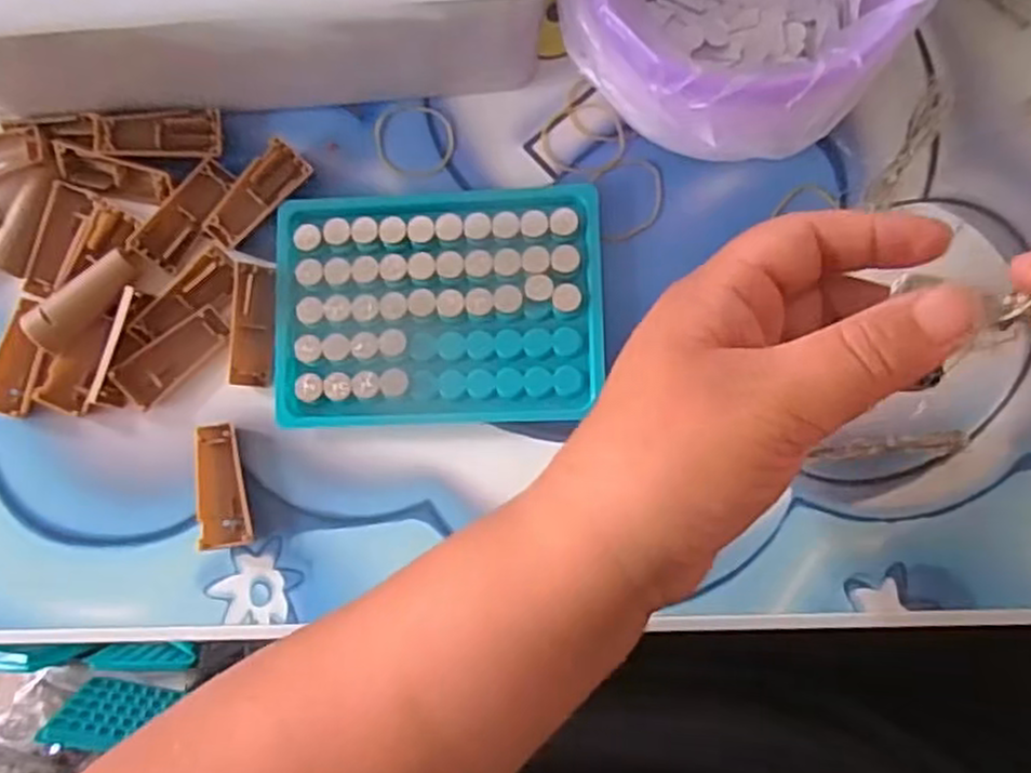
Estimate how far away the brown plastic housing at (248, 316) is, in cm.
32.6
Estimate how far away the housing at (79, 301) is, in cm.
32.9
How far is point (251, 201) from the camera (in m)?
0.329
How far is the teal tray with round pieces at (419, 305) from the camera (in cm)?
32.3
